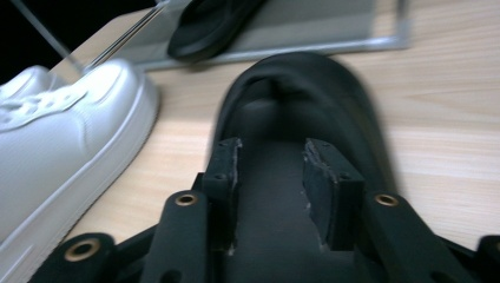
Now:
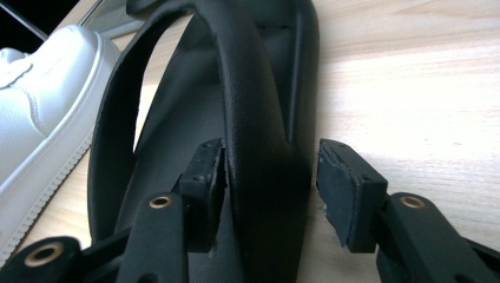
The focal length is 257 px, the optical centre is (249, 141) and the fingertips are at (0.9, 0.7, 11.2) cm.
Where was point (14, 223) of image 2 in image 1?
[49, 236]
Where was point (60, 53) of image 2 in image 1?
[111, 85]
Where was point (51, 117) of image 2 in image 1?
[97, 141]
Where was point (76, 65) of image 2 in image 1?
[123, 97]
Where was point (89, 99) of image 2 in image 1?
[130, 128]
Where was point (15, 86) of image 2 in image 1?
[71, 111]
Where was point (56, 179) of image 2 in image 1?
[90, 199]
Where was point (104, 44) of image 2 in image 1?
[146, 81]
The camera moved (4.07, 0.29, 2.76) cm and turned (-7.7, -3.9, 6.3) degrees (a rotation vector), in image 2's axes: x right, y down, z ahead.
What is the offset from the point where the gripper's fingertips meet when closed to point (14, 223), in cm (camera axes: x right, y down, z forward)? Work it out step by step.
In image 1: (49, 236)
Lens distortion: small
Corrected for the turn = (49, 236) rotated by (7.7, 3.9, -6.3) degrees = (92, 213)
Shift in x = 92 - 14 = 78 px
Pixels from centre = 92 - 249 = -157 px
Depth = (focal length · move right - pixels from centre · move ahead) / shift = (257 · 4.07 - (-157) · 2.76) / 78 = (1045.99 - (-433.32)) / 78 = 1479.31 / 78 = 19.0 cm
Right of the camera = (x - centre x) · depth / focal length = (14 - 249) · 19.0 / 257 = -17.4 cm
Down from the camera = (y - centre y) · depth / focal length = (223 - 141) · 19.0 / 257 = 6.1 cm
Offset = (right, down, depth) - fingertips = (-17.4, 6.1, 19.0) - (0.9, 0.7, 11.2) = (-18.3, 5.4, 7.8) cm
Between the fingers? no
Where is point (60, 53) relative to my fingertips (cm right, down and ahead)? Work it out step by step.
In image 1: (111, 85)
Lens distortion: small
Corrected for the turn = (111, 85) rotated by (7.7, 3.9, -6.3) degrees = (121, 65)
Shift in x = 121 - 60 = 61 px
Pixels from centre = 121 - 249 = -128 px
Depth = (focal length · move right - pixels from centre · move ahead) / shift = (257 · 4.07 - (-128) · 2.76) / 61 = (1045.99 - (-353.28)) / 61 = 1399.27 / 61 = 22.9 cm
Right of the camera ≈ -17.0 cm
Down from the camera ≈ -7.9 cm
Offset = (right, down, depth) - fingertips = (-17.0, -7.9, 22.9) - (0.9, 0.7, 11.2) = (-17.9, -8.6, 11.7) cm
Between the fingers? no
